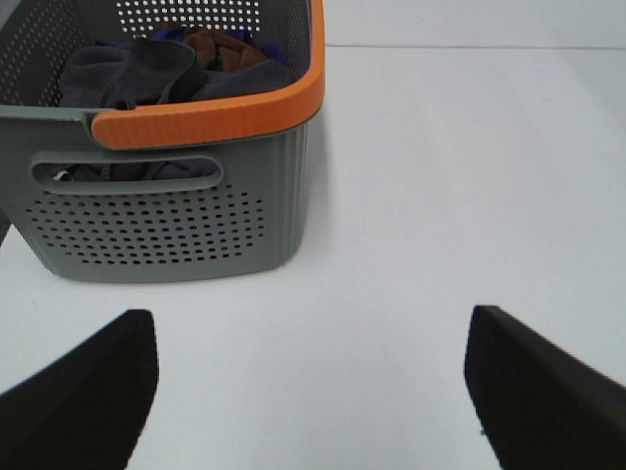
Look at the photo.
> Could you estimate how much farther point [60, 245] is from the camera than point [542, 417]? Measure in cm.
28.4 centimeters
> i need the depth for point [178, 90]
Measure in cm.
44.0 centimeters
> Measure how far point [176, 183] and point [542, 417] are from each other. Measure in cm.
27.7 centimeters
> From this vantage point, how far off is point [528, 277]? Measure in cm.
45.0 centimeters
